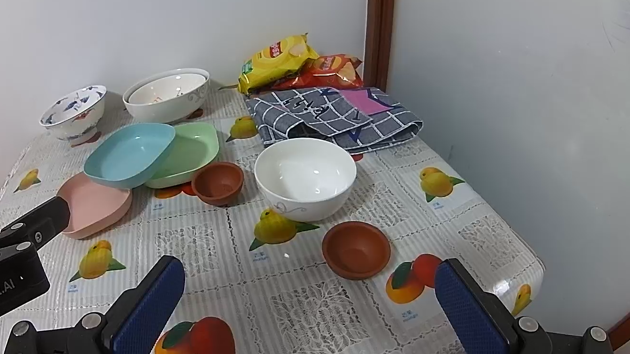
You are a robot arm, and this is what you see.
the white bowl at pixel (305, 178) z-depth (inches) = 15.8
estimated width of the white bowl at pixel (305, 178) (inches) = 4.6
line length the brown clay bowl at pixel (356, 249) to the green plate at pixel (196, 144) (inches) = 12.7
